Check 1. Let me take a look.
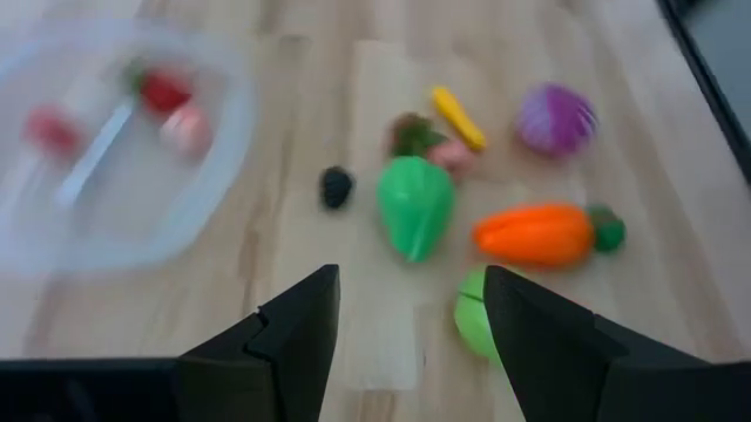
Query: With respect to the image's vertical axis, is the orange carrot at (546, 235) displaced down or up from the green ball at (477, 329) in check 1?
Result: up
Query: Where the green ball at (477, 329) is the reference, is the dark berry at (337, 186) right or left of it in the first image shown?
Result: left
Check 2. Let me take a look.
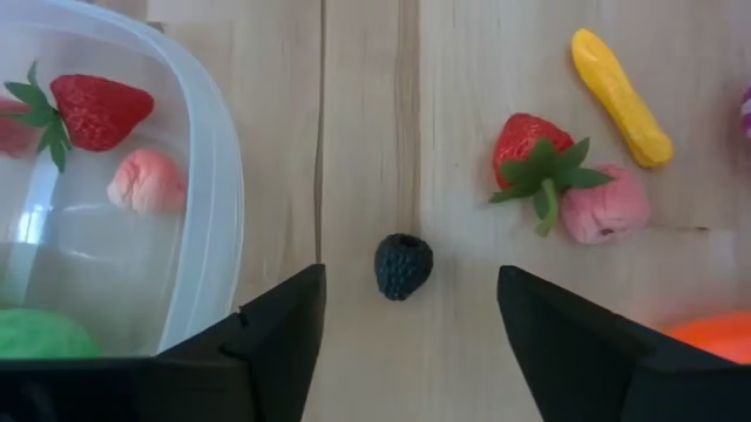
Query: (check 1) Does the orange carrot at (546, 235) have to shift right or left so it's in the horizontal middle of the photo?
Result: left
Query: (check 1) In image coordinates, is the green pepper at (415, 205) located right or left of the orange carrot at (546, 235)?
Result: left
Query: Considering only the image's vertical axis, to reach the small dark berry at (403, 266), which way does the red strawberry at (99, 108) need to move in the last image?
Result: down
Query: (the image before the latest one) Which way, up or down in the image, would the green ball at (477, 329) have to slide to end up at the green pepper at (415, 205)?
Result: up
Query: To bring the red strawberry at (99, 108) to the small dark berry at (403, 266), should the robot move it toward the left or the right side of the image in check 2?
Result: right
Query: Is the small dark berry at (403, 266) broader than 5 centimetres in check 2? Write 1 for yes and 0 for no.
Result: 0
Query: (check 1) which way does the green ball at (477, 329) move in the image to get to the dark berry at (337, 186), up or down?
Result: up
